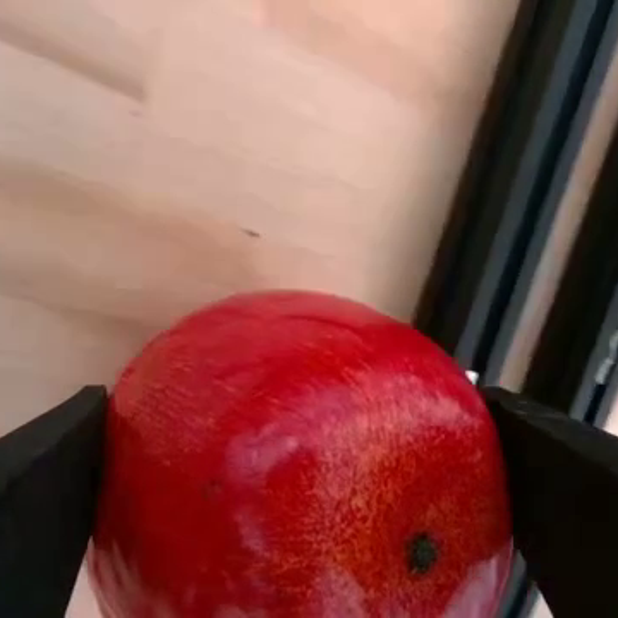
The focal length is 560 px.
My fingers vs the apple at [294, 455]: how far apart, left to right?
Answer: The off-center distance of the apple at [294, 455] from the gripper centerline is 4 mm to the left.
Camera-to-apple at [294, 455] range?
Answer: The camera sees the apple at [294, 455] at a depth of 75 mm.
